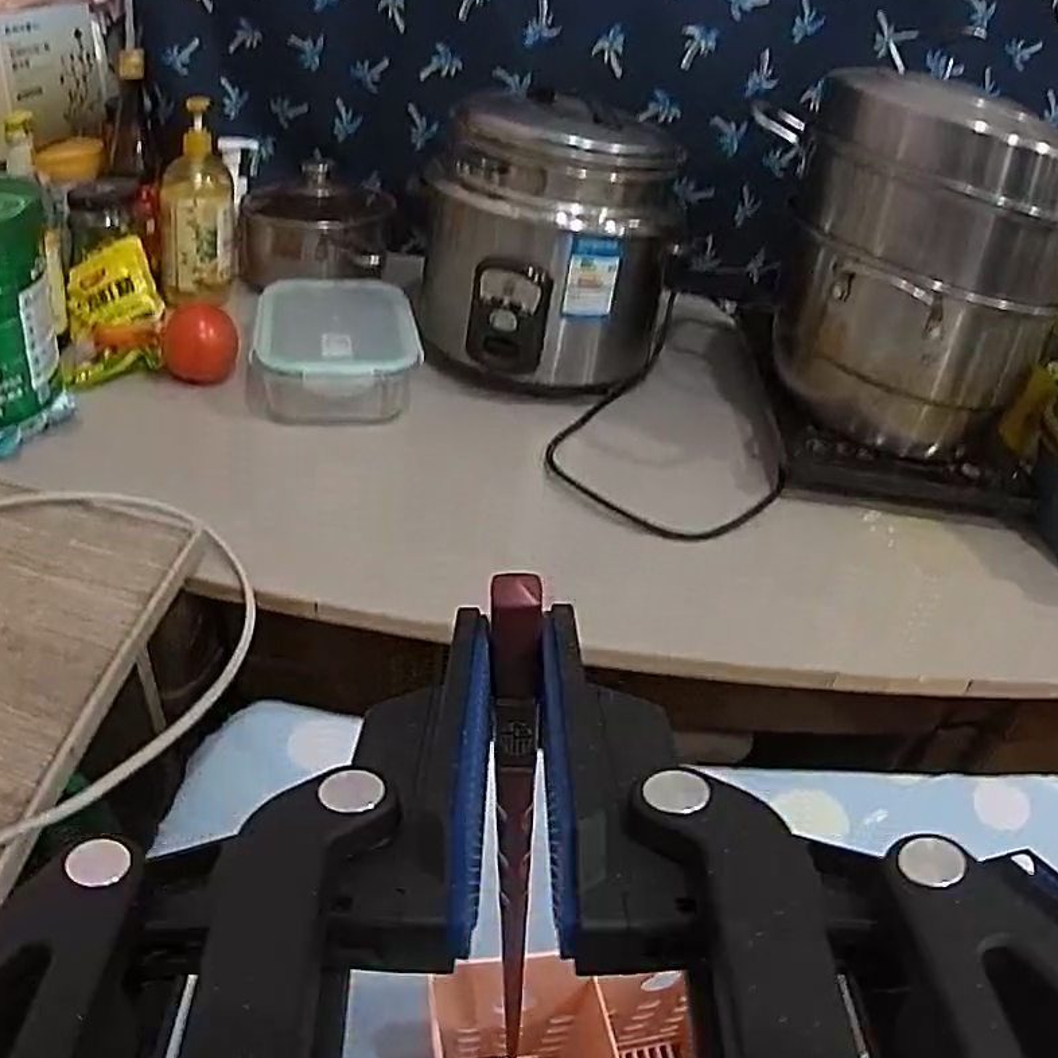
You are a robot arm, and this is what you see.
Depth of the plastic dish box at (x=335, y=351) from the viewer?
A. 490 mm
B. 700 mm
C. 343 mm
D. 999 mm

B

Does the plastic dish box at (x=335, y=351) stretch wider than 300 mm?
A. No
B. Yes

A

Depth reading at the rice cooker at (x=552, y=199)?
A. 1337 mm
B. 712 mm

B

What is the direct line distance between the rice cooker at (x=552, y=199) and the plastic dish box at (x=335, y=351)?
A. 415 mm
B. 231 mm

B

